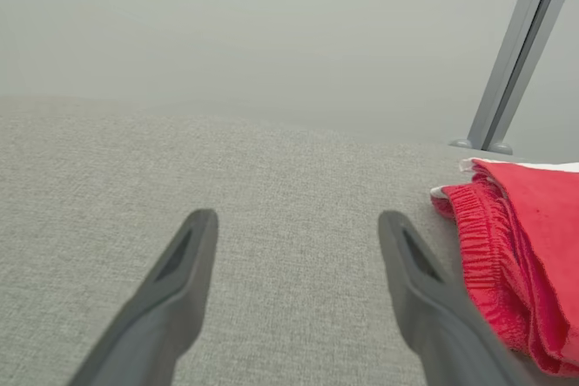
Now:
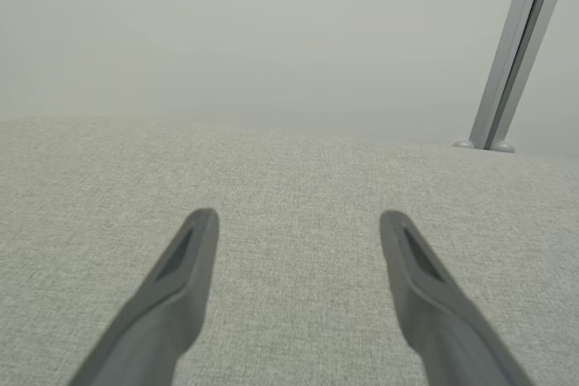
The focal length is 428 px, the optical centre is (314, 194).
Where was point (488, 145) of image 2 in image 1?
[485, 145]
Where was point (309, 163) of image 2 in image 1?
[301, 157]
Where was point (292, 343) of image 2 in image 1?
[271, 356]
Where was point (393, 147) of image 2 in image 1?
[389, 144]
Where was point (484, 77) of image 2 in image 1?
[486, 75]
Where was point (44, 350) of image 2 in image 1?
[0, 354]
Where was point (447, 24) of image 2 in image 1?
[451, 19]
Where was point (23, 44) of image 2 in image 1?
[11, 19]
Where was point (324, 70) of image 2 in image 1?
[322, 60]
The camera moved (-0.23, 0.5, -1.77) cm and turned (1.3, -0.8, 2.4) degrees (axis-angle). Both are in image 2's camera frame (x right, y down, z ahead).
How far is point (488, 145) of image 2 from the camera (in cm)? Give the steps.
Match in image 1: (485, 145)
Lens distortion: small
Corrected for the turn = (485, 145) rotated by (-1.3, 0.8, -2.4) degrees = (490, 147)
Shift in x = 490 - 488 = 2 px, too small to triangulate
Estimated depth ≈ 72.8 cm
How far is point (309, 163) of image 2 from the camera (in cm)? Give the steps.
Match in image 1: (301, 157)
Lens distortion: small
Corrected for the turn = (301, 157) rotated by (-1.3, 0.8, -2.4) degrees = (306, 167)
Shift in y = 167 - 163 = 4 px, too small to triangulate
Estimated depth ≈ 36.2 cm
